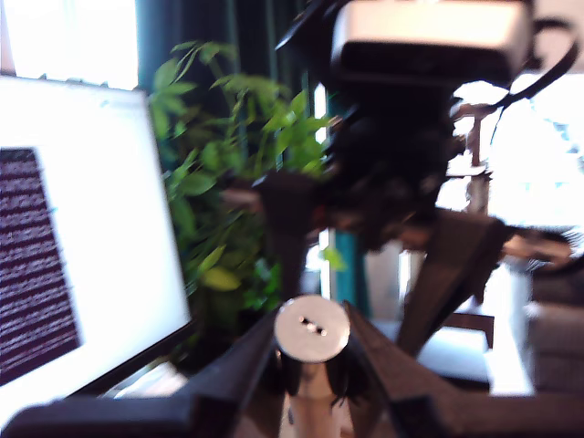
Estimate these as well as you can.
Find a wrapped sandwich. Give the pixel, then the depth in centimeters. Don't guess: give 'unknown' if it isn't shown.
unknown
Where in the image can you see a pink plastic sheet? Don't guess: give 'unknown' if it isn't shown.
unknown
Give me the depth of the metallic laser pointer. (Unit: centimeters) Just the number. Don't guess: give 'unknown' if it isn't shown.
9.1
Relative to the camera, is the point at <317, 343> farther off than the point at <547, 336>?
Nope.
